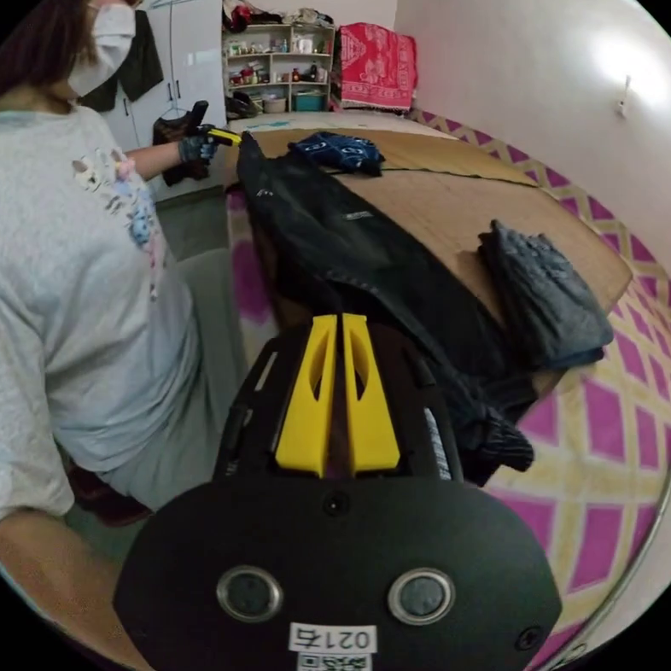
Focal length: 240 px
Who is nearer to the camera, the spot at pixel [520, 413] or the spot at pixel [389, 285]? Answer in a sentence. Measured from the camera, the closer of the spot at pixel [520, 413] and the spot at pixel [389, 285] is the spot at pixel [520, 413].
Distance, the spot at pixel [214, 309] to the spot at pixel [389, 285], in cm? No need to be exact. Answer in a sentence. The Euclidean distance from the spot at pixel [214, 309] to the spot at pixel [389, 285] measures 45 cm.
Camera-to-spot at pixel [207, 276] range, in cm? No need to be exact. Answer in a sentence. Measured from the camera, the spot at pixel [207, 276] is 66 cm away.
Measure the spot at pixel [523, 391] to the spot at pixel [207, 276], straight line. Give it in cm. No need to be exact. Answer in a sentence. The segment joining the spot at pixel [523, 391] and the spot at pixel [207, 276] has a length of 82 cm.
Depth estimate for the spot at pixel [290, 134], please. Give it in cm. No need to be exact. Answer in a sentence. Along the camera's viewing axis, the spot at pixel [290, 134] is 116 cm out.
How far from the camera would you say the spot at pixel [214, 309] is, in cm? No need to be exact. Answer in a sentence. From the viewpoint of this photo, the spot at pixel [214, 309] is 59 cm away.
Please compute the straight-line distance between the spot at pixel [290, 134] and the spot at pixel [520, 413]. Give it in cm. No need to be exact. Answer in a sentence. The 3D distance between the spot at pixel [290, 134] and the spot at pixel [520, 413] comes to 172 cm.
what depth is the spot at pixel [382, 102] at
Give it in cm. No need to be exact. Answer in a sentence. The spot at pixel [382, 102] sits 194 cm from the camera.
